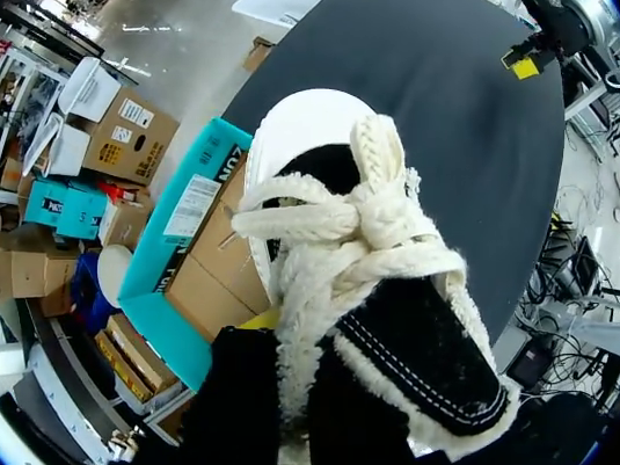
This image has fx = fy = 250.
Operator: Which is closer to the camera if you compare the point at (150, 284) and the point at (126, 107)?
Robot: Between the point at (150, 284) and the point at (126, 107), the one closer to the camera is the point at (150, 284).
